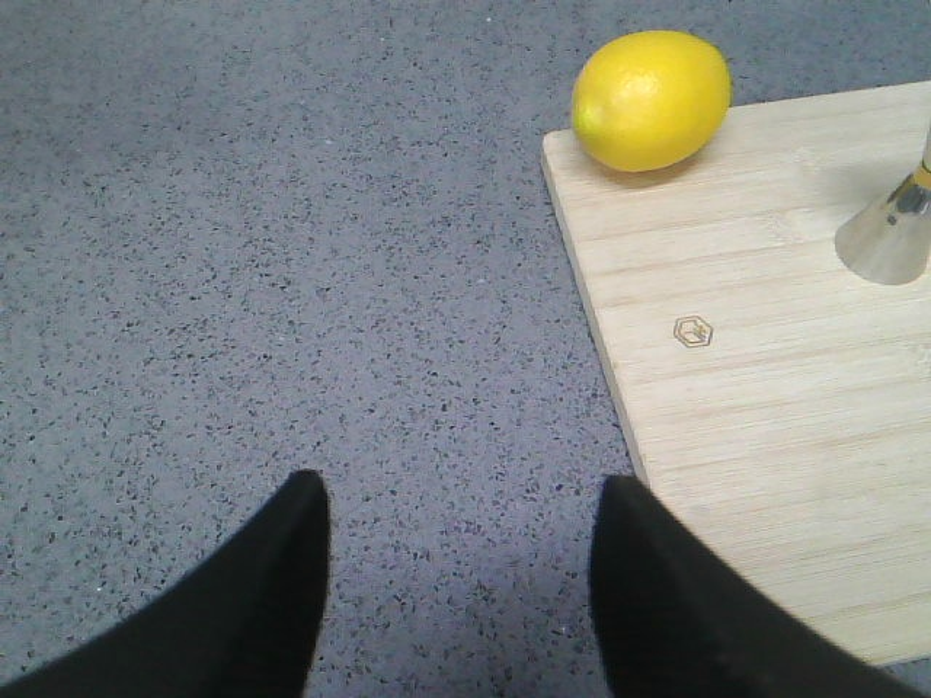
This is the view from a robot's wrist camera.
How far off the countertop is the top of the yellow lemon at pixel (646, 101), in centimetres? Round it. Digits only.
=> 8
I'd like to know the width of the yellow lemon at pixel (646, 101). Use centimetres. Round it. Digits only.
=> 7
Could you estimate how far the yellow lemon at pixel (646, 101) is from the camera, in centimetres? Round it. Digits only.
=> 33
